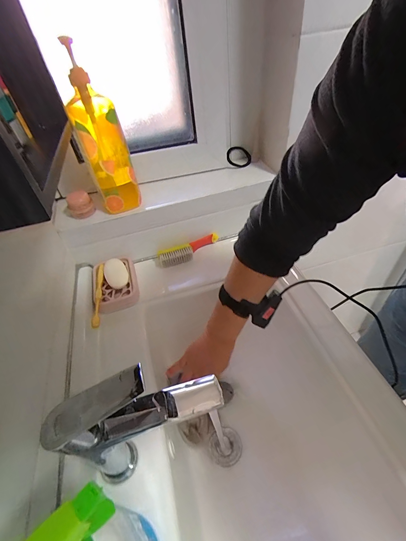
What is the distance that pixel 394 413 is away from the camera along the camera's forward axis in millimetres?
444

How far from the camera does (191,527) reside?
415 millimetres

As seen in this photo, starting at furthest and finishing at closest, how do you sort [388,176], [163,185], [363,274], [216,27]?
[363,274] → [163,185] → [216,27] → [388,176]

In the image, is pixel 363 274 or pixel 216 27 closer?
pixel 216 27

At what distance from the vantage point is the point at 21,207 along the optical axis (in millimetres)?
215

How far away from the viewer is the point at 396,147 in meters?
0.237

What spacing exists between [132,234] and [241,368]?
37.5 cm

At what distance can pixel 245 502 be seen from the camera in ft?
1.422

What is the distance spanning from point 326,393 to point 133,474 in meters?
0.358

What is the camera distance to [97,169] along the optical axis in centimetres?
58.3

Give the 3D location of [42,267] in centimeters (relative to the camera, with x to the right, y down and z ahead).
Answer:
(-34.2, -0.7, 56.7)

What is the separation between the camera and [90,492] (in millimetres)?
178

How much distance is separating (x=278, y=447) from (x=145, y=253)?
1.583ft

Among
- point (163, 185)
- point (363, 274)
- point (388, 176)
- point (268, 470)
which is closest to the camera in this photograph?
point (388, 176)

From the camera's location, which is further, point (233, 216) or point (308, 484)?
point (233, 216)

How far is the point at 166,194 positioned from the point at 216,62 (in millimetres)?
293

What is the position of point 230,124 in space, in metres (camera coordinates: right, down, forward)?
(0.066, -0.342, 0.626)

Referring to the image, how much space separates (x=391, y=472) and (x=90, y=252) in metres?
0.668

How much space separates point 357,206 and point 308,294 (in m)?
0.290

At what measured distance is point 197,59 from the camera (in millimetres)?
529

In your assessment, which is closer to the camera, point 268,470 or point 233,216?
point 268,470

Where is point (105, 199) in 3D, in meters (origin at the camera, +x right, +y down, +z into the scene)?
(-0.199, -0.146, 0.545)

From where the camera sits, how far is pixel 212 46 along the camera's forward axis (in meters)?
0.529
